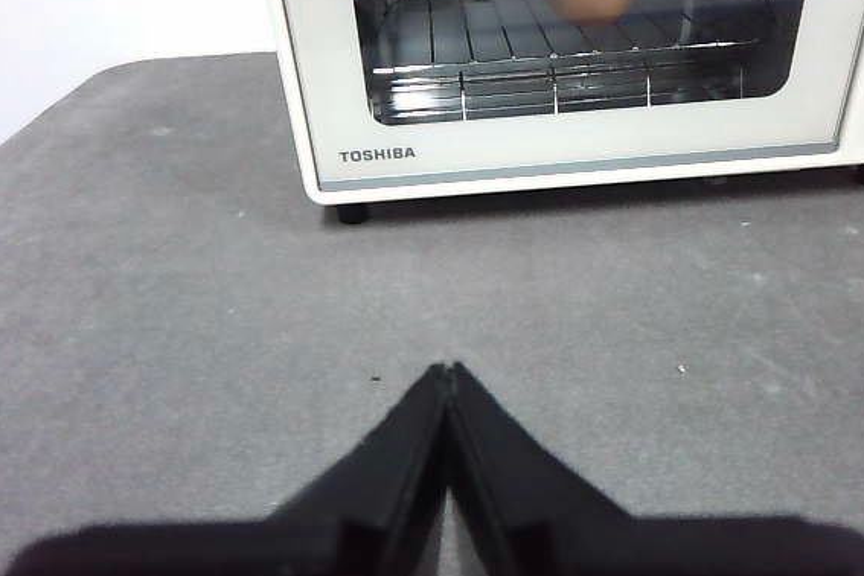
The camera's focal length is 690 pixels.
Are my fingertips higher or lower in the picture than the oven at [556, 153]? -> lower
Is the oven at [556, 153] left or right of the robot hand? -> right
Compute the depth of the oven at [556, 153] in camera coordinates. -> roughly 0.390 m
